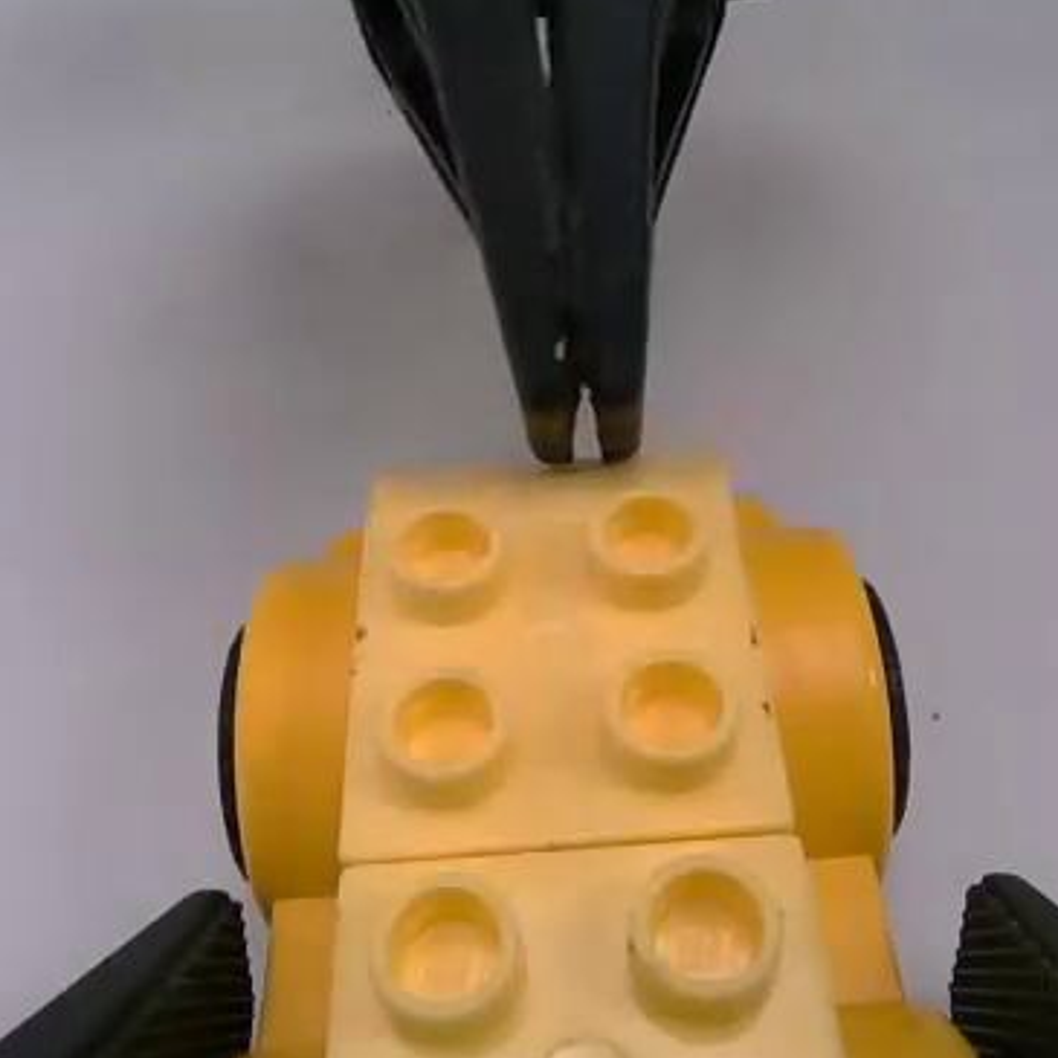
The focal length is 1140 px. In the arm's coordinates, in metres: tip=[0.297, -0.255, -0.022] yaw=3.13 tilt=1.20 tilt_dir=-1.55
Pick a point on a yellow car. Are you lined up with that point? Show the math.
Yellow car: at (569, 789)
Going straight down, the gripper lands at: (607, 949)
Error right in the picture ≈ -0.001 m
Error up in the picture ≈ 0.002 m
Picture right, in the arm's axes = (cos(yaw), sin(yaw)) = (cos(3.13), sin(3.13)) = (-1.000, 0.012)
Picture up, in the arm's axes = (-sin(yaw), cos(yaw)) = (-0.012, -1.000)
Move = error right × picture right + error up × picture up = -0.001 × (-1.000, 0.012) + 0.002 × (-0.012, -1.000) = (0.001, -0.002) m
Target = tip + move = (0.297, -0.255) + (0.001, -0.002) = (0.298, -0.257) m
Distance to move = √(0.001² + (-0.002)²) = 0.002 m
Lined up (within 0.02 m)? 0.002 < 0.02, so yes
